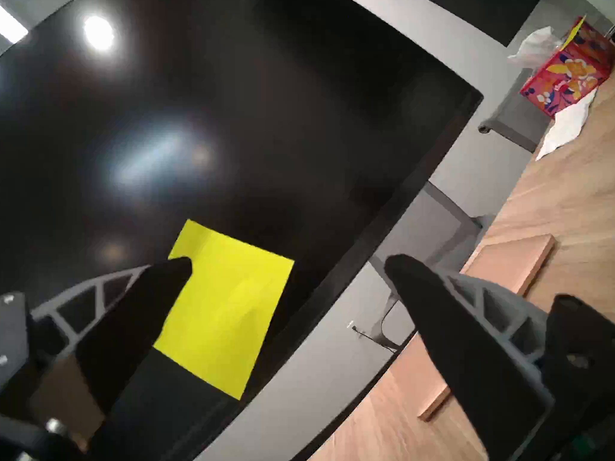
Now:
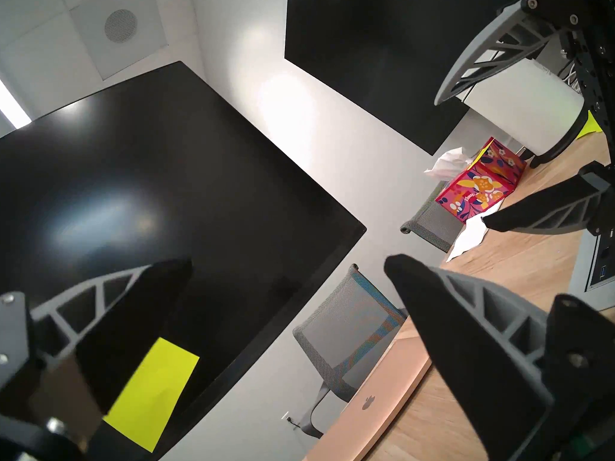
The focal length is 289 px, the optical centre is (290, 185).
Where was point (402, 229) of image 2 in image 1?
[481, 128]
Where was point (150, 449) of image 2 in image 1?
[237, 394]
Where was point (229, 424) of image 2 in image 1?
hidden
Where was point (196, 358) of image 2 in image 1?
[290, 263]
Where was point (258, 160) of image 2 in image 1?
[331, 18]
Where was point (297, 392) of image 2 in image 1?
[361, 303]
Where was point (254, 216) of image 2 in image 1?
[338, 85]
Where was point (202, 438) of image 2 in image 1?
hidden
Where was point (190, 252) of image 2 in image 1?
[262, 134]
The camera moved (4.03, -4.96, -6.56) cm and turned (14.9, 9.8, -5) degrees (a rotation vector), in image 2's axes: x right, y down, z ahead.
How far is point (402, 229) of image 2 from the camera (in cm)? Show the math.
In image 1: (481, 128)
Lens distortion: too large to triangulate
Estimated depth ≈ 97.4 cm
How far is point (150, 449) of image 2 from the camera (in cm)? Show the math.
In image 1: (237, 394)
Lens distortion: too large to triangulate
Estimated depth ≈ 16.3 cm
